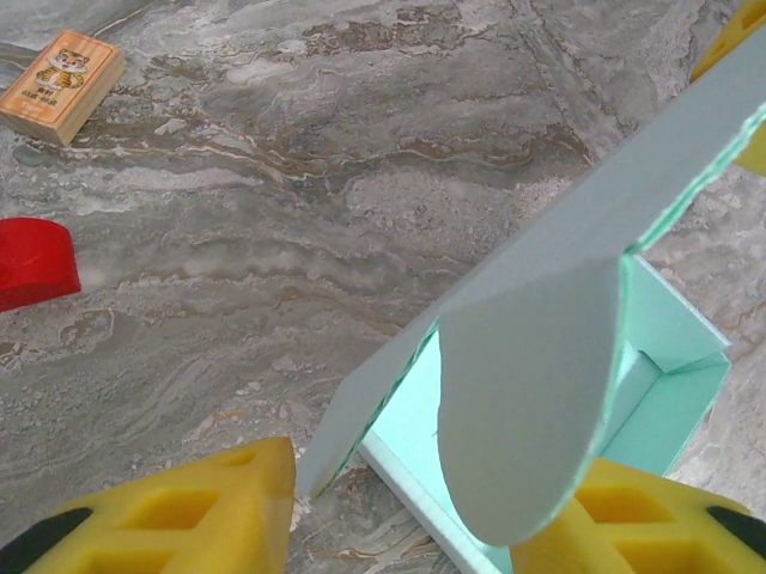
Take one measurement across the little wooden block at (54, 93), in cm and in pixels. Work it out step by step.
Actual span ≈ 6.3 cm
Opposite edges: (24, 133), (98, 39)
Apparent span = sqrt((98 - 24)^2 + (133 - 39)^2) = 120 px
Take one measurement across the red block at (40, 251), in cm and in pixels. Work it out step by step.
Actual span ≈ 3.5 cm
Opposite edges: (40, 219), (40, 301)
Apparent span = 301 - 219 = 82 px
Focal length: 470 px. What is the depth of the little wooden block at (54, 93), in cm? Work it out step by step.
Depth = focal length * actual span / apparent span = 470 * 6.3 / 120 = 24.7 cm
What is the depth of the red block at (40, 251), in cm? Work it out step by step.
Depth = focal length * actual span / apparent span = 470 * 3.5 / 82 = 20.1 cm
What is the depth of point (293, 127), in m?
0.265
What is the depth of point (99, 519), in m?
0.062
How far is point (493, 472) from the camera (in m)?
0.068
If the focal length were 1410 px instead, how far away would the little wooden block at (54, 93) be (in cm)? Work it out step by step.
Depth = focal length * actual span / apparent span = 1410 * 6.3 / 120 = 74.0 cm
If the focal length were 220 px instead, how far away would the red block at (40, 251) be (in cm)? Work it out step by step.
Depth = focal length * actual span / apparent span = 220 * 3.5 / 82 = 9.4 cm
